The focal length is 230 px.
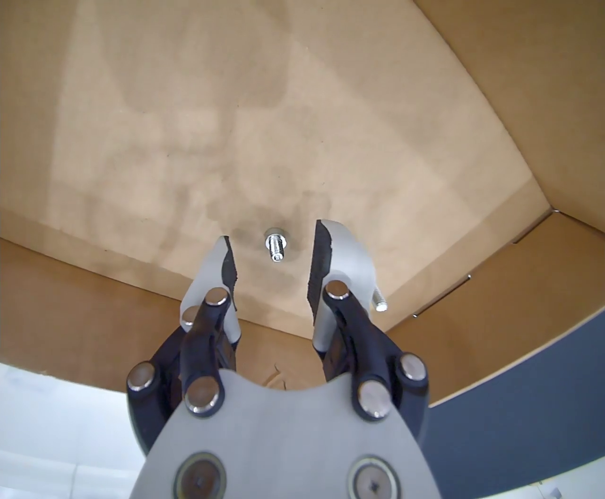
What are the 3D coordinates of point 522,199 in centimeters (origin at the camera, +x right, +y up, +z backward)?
(15.5, 2.8, -13.7)

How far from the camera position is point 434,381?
16.6 centimetres

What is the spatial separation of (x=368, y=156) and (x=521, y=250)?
0.463 feet

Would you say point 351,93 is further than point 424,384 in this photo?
Yes

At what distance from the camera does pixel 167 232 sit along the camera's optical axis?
13.1cm

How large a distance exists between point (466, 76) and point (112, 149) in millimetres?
165

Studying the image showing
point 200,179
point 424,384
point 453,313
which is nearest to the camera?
point 424,384

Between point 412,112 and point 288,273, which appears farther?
point 288,273

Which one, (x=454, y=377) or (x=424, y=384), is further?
(x=454, y=377)

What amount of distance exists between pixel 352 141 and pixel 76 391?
0.38m

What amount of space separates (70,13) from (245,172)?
86mm

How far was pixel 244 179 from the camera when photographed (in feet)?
0.38

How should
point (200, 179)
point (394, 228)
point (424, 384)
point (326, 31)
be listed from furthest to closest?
point (394, 228), point (200, 179), point (326, 31), point (424, 384)

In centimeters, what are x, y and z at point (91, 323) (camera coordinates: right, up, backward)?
(-10.8, -4.5, -12.3)

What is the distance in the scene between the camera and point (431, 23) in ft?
0.27

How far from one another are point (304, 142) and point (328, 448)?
11.1 centimetres

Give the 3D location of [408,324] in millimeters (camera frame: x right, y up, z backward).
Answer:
(108, -75, -201)

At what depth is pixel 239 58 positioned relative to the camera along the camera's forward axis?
87 millimetres

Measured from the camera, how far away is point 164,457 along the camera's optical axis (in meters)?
0.05

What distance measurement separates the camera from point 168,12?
7.7 centimetres

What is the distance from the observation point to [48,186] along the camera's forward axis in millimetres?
110

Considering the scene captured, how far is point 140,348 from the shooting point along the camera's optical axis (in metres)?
0.13

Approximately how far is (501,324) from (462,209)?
3.40 inches
